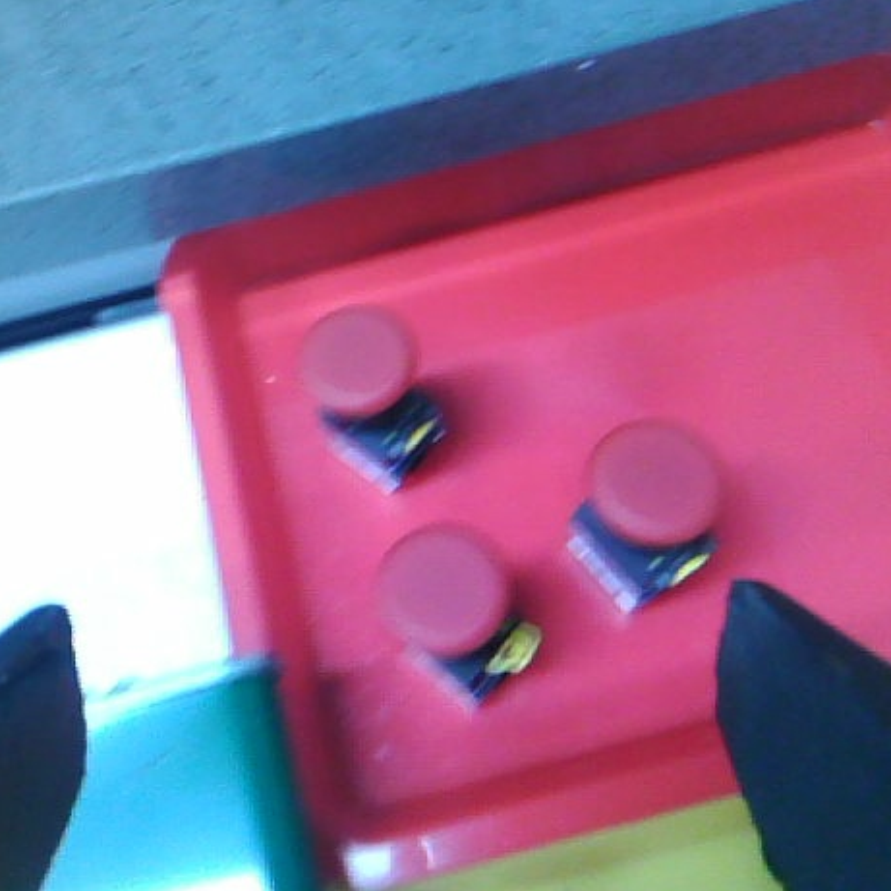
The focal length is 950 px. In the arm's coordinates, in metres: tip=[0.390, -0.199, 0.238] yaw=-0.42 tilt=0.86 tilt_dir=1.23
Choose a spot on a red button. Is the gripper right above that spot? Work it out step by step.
Red button: at (445, 592)
Going straight down, the gripper lands at: (477, 818)
Offset right in the image ~ -0.003 m
Offset up in the image ~ 0.051 m
Image right, in the arm's axes = (cos(yaw), sin(yaw)) = (cos(-0.42), sin(-0.42)) = (0.913, -0.408)
Image up, in the arm's axes = (-sin(yaw), cos(yaw)) = (0.408, 0.913)
Move = offset right * image right + offset up * image up = -0.003 * (0.913, -0.408) + 0.051 * (0.408, 0.913) = (0.018, 0.048) m
Target = tip + move = (0.390, -0.199) + (0.018, 0.048) = (0.408, -0.151) m
Distance to move = sqrt(0.018**2 + 0.048**2) = 0.051 m
Lined up (within 0.02 m)? 0.051 >= 0.02, so no
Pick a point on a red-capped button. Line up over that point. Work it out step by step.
Red-capped button: at (360, 356)
Going straight down, the gripper lands at: (477, 818)
Offset right in the image ~ -0.026 m
Offset up in the image ~ 0.125 m
Image right, in the arm's axes = (cos(yaw), sin(yaw)) = (cos(-0.42), sin(-0.42)) = (0.913, -0.408)
Image up, in the arm's axes = (-sin(yaw), cos(yaw)) = (0.408, 0.913)
Move = offset right * image right + offset up * image up = -0.026 * (0.913, -0.408) + 0.125 * (0.408, 0.913) = (0.027, 0.125) m
Target = tip + move = (0.390, -0.199) + (0.027, 0.125) = (0.417, -0.074) m
Distance to move = sqrt(0.027**2 + 0.125**2) = 0.128 m
Lined up to begin with (within 0.02 m)? 0.128 >= 0.02, so no
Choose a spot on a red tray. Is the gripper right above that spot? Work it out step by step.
Red tray: at (772, 265)
Going straight down, the gripper lands at: (477, 818)
Offset right in the image ~ 0.125 m
Offset up in the image ~ 0.197 m
Image right, in the arm's axes = (cos(yaw), sin(yaw)) = (cos(-0.42), sin(-0.42)) = (0.913, -0.408)
Image up, in the arm's axes = (-sin(yaw), cos(yaw)) = (0.408, 0.913)
Move = offset right * image right + offset up * image up = 0.125 * (0.913, -0.408) + 0.197 * (0.408, 0.913) = (0.195, 0.129) m
Target = tip + move = (0.390, -0.199) + (0.195, 0.129) = (0.585, -0.070) m
Distance to move = sqrt(0.195**2 + 0.129**2) = 0.234 m
Lined up (within 0.02 m)? 0.234 >= 0.02, so no
